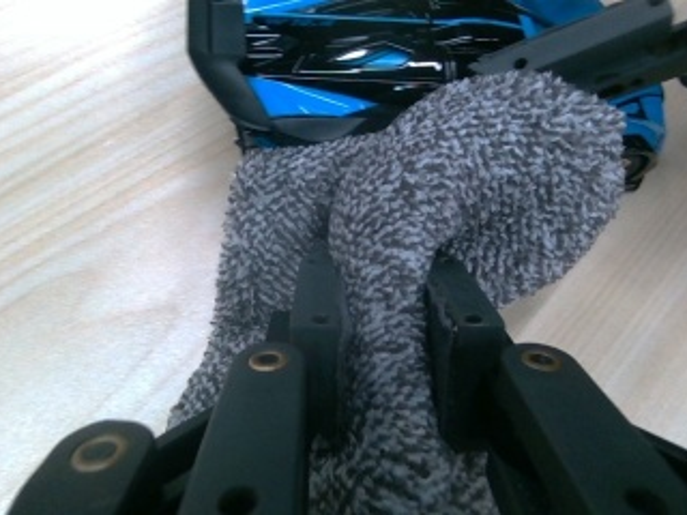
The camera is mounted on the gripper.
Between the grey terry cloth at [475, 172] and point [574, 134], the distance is 1.9 cm.
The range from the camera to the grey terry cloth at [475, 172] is 8.0 cm.
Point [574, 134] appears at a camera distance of 8.2 cm.
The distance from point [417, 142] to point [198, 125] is 8.2 cm.
